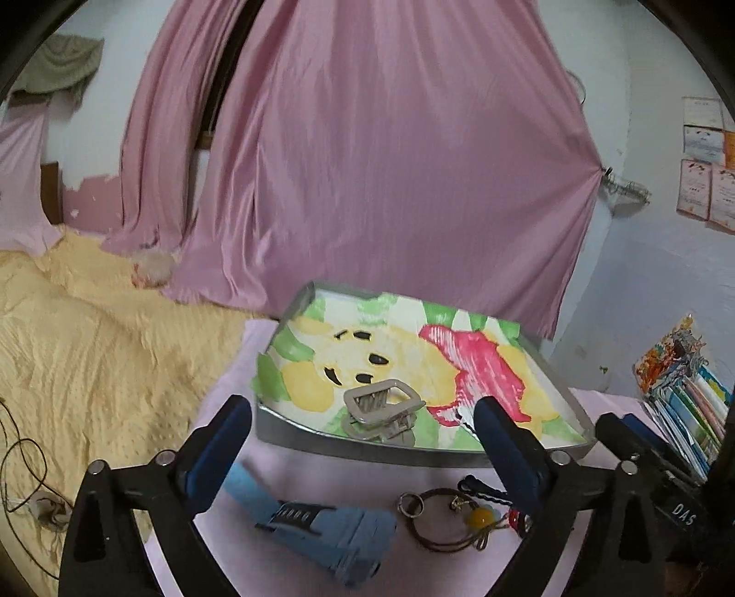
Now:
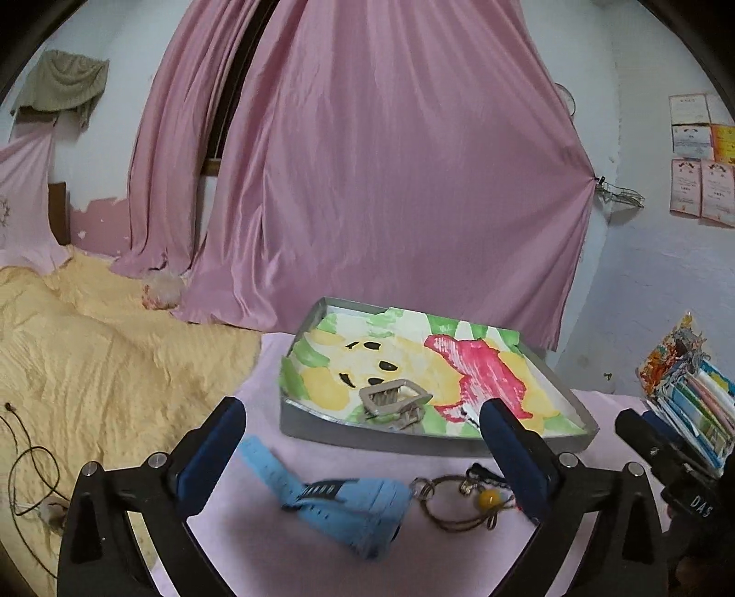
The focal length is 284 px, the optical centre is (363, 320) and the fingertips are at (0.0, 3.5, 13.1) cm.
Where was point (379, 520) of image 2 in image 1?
[356, 560]
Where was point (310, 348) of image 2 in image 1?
[293, 339]
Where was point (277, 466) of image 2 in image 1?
[249, 482]
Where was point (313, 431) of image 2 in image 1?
[291, 440]
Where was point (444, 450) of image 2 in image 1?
[436, 461]
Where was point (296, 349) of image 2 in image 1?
[276, 342]
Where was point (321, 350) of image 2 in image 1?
[306, 340]
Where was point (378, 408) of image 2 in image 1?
[364, 415]
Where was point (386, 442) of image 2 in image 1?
[372, 453]
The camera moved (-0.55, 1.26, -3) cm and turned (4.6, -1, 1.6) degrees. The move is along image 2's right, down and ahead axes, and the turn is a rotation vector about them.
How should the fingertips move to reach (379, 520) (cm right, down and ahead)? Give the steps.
Same point in image 1: (356, 560)
Lens distortion: too large to triangulate
Estimated depth ≈ 11.1 cm
Right of the camera ≈ 0.8 cm
Down from the camera ≈ 9.6 cm
From the fingertips = (right, down, depth) - fingertips = (0.8, 9.6, 11.1) - (0.0, 3.5, 13.1) = (0.8, 6.1, -2.0) cm
Between the fingers? no
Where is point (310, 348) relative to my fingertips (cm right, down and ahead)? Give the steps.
Same point in image 1: (293, 339)
Lens distortion: small
With the camera's turn undone = (293, 339) rotated by (-4.6, 1, -1.6) degrees = (299, 364)
Parallax in y = 364 - 348 = 16 px
Pixels from centre = 364 - 320 = 44 px
Depth = (focal length * move down - pixels from centre * move ahead) / parallax = (284 * 1.26 - 44 * (-3)) / 16 = (357.84 - (-132)) / 16 = 489.84 / 16 = 30.6 cm
Right of the camera = (x - centre x) * depth / focal length = (310 - 363) * 30.6 / 284 = -5.7 cm
Down from the camera = (y - centre y) * depth / focal length = (348 - 320) * 30.6 / 284 = 3.0 cm
From the fingertips = (right, down, depth) - fingertips = (-5.7, 3.0, 30.6) - (0.0, 3.5, 13.1) = (-5.7, -0.5, 17.5) cm
Between the fingers? no
